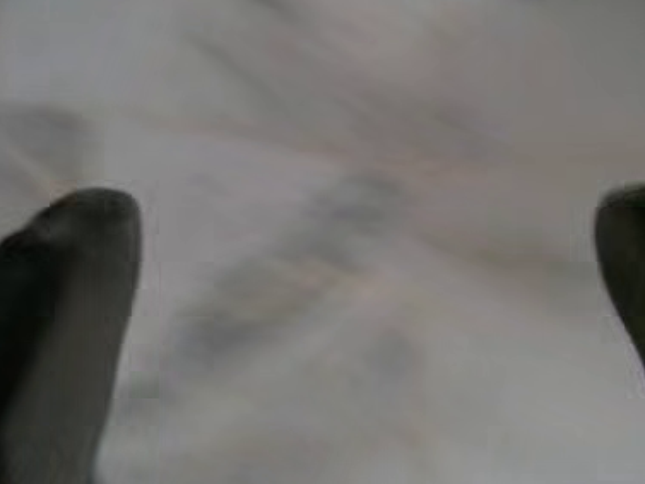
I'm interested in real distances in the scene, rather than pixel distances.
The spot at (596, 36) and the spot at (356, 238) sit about thirty-seven centimetres from each other.
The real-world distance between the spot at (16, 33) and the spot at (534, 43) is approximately sixty centimetres.
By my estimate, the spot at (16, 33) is seventy-eight centimetres from the camera.
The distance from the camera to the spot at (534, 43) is seventy-nine centimetres.
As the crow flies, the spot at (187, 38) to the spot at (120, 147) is fifteen centimetres.
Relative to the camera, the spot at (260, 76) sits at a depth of seventy-six centimetres.
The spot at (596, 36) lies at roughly eighty-one centimetres from the camera.
